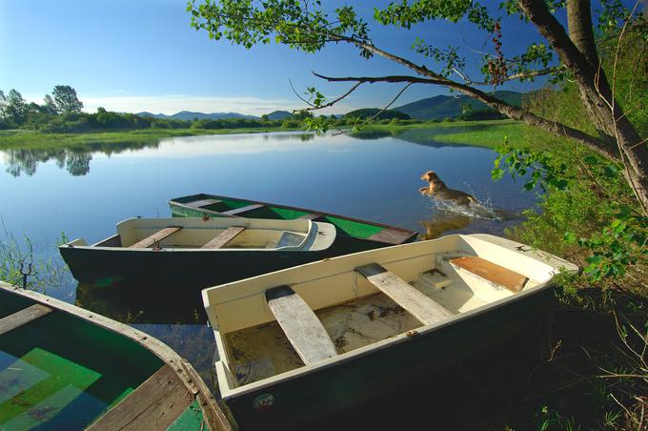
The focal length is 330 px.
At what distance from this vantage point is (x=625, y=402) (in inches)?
141

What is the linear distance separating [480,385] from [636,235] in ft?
8.79

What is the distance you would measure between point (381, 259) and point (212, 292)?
105 inches

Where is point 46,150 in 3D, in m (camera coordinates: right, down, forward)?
(-35.91, -8.44, 42.56)

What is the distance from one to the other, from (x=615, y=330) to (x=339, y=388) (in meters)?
4.25

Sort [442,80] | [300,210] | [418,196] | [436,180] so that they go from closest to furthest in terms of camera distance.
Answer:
[442,80]
[300,210]
[436,180]
[418,196]

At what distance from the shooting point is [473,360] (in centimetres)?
428

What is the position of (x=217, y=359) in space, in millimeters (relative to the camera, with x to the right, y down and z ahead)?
(-1390, 1877, 4309)

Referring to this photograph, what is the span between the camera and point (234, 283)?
4320 mm

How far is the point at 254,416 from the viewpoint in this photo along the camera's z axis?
284cm

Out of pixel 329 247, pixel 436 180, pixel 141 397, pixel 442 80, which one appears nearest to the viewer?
pixel 442 80

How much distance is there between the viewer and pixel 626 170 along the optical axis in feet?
7.96

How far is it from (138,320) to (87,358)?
186cm

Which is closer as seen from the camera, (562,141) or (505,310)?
(505,310)

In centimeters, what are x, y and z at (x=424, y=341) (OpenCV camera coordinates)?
(109, 137, 356)

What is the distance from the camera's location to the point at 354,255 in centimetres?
515

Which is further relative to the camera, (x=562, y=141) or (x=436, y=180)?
(x=436, y=180)

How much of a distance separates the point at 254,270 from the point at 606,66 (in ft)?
29.3

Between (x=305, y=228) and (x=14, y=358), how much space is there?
5646 mm

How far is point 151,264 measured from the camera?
7059mm

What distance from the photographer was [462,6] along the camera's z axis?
383 cm

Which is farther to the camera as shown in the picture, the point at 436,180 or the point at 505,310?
the point at 436,180

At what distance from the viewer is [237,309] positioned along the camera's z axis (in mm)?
4383
